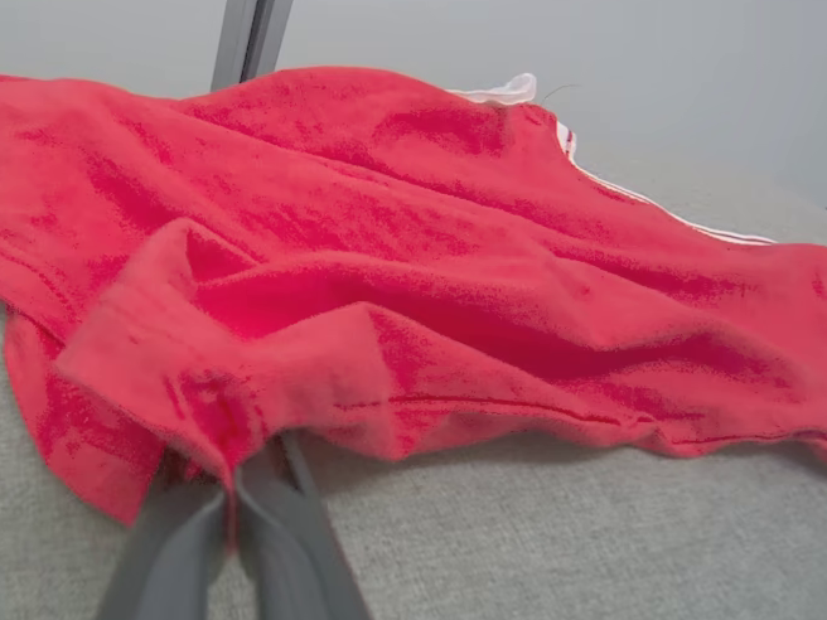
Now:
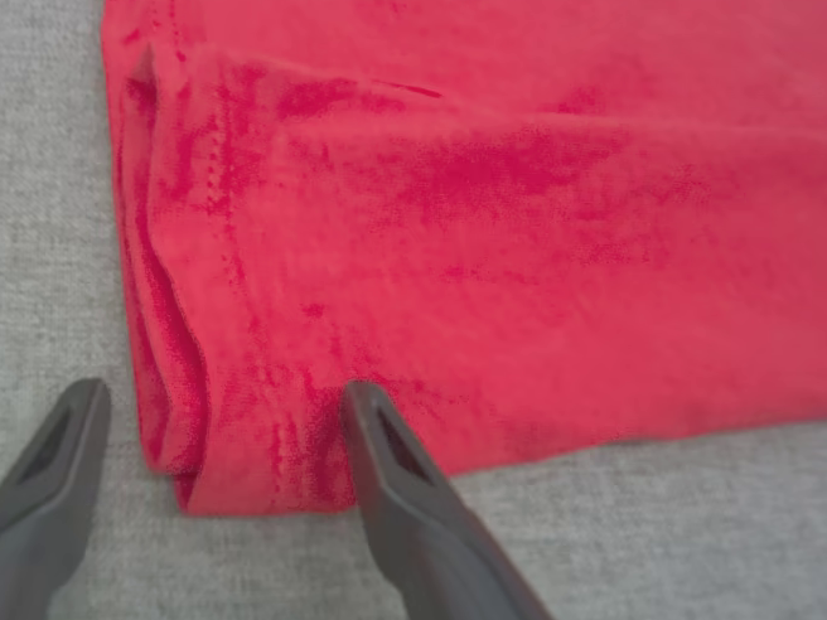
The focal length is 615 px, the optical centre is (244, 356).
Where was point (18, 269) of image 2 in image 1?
out of view
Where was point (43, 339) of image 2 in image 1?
out of view
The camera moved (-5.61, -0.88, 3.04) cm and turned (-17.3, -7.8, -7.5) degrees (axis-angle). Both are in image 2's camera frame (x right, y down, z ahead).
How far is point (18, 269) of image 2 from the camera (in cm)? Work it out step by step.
In image 1: out of view, so can't triangulate
Estimated depth: about 10.9 cm
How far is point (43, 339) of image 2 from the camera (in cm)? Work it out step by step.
In image 1: out of view, so can't triangulate
Estimated depth: about 10.4 cm
